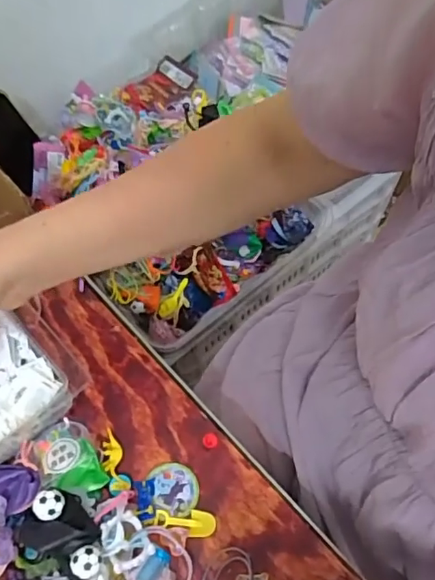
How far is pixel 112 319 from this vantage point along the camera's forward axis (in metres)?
0.488

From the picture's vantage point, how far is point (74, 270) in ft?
1.254

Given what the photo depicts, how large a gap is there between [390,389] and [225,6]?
900mm

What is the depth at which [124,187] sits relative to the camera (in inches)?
14.58

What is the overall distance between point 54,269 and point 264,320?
272 millimetres

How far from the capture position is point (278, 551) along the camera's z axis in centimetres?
38.6

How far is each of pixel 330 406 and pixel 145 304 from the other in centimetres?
36.2

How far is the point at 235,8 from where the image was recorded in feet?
3.295

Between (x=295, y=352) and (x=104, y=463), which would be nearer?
(x=104, y=463)

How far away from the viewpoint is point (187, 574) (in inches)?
14.87

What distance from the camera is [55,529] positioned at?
14.41 inches

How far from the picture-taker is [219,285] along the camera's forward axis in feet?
2.363

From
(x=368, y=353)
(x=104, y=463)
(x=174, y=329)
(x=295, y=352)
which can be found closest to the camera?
(x=368, y=353)

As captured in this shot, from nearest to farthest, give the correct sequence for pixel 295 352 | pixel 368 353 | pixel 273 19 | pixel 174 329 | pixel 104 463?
1. pixel 368 353
2. pixel 104 463
3. pixel 295 352
4. pixel 174 329
5. pixel 273 19

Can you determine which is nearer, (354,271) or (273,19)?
(354,271)

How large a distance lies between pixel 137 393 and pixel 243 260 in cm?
33.2

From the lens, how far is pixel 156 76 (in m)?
0.886

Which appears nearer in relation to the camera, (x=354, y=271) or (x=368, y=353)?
(x=368, y=353)

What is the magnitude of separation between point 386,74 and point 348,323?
0.233 meters

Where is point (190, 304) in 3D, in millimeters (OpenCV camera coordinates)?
(-36, 25, 734)

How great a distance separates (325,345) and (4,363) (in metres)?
0.272

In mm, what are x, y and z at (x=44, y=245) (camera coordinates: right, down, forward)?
(-114, -27, 358)

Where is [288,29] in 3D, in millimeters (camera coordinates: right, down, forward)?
(133, -470, 1010)
